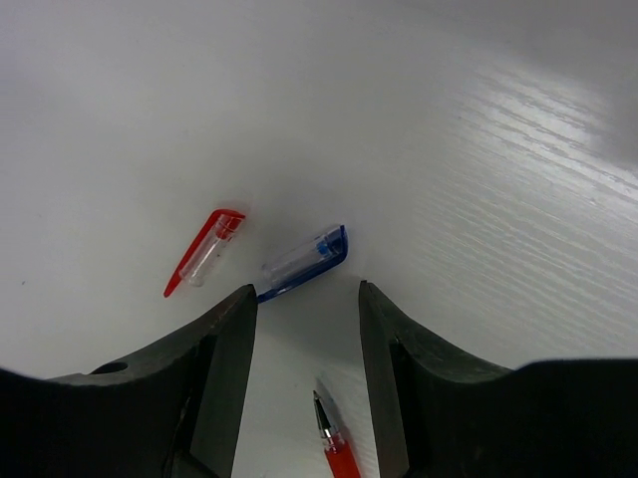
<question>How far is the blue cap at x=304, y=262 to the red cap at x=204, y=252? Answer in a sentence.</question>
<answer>Taking depth into account, the blue cap at x=304, y=262 and the red cap at x=204, y=252 are 0.042 metres apart.</answer>
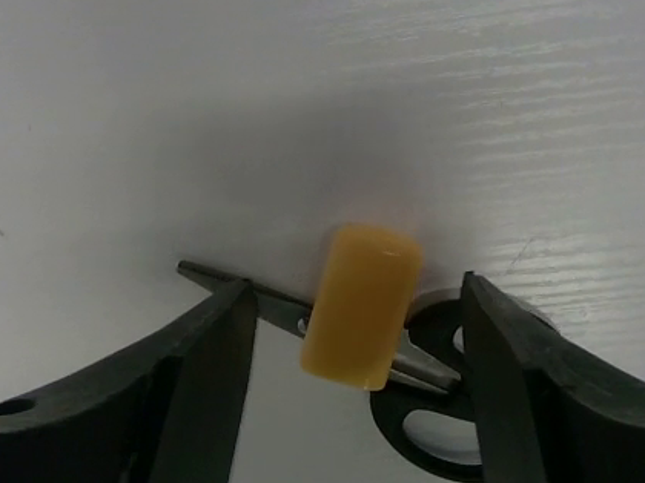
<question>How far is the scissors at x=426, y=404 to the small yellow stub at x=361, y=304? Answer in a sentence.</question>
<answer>Taking depth into account, the scissors at x=426, y=404 and the small yellow stub at x=361, y=304 are 0.045 metres apart.</answer>
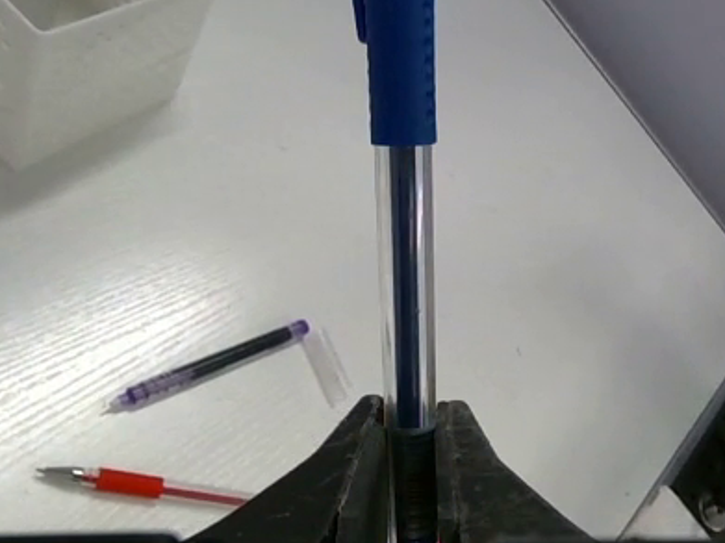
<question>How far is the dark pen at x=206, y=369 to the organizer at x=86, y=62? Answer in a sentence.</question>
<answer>Taking depth into account, the dark pen at x=206, y=369 and the organizer at x=86, y=62 are 0.158 metres apart.</answer>
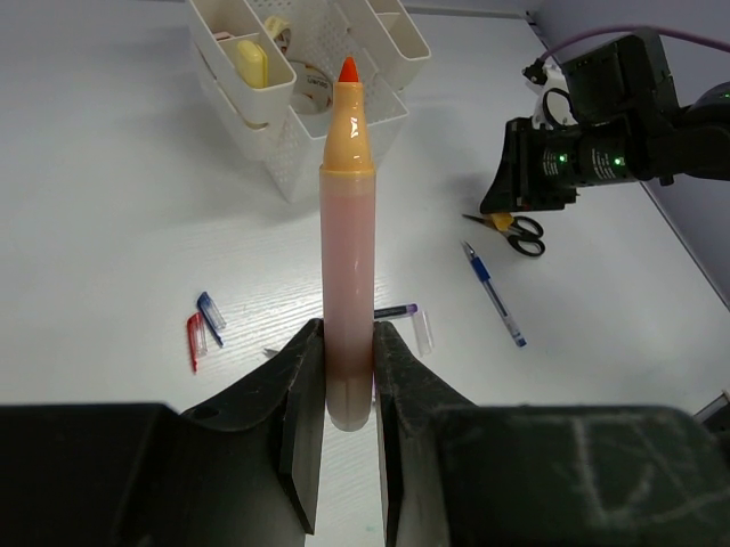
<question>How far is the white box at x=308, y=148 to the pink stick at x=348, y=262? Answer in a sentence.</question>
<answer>Taking depth into account, the white box at x=308, y=148 and the pink stick at x=348, y=262 are 0.306 metres apart.</answer>
